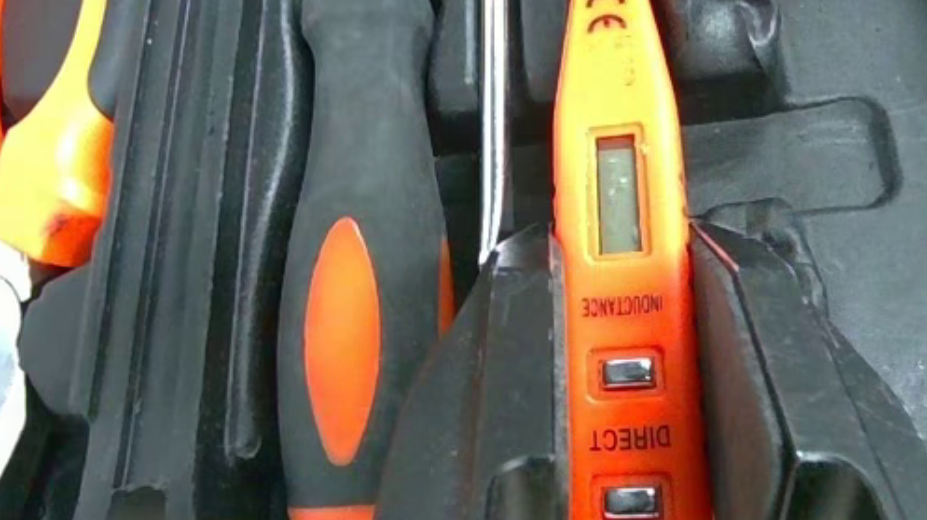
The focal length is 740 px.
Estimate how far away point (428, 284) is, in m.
0.105
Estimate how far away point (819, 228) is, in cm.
11.4
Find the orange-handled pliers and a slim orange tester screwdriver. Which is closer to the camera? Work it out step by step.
Orange-handled pliers: pixel (55, 155), depth ≈ 11.7 cm
Slim orange tester screwdriver: pixel (620, 209), depth ≈ 9.1 cm
Comparison: 9.1 < 11.7
Closer to the camera: slim orange tester screwdriver
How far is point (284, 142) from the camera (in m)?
0.115
